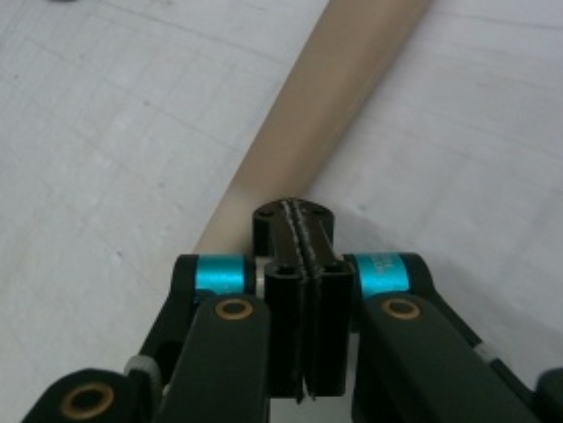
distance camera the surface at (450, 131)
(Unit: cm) 10.5
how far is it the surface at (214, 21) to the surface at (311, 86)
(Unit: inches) 2.8
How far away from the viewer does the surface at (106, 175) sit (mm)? 152
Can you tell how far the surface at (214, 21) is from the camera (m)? 0.153
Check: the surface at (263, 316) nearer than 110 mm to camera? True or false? true
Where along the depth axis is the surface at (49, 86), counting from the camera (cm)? 18.8
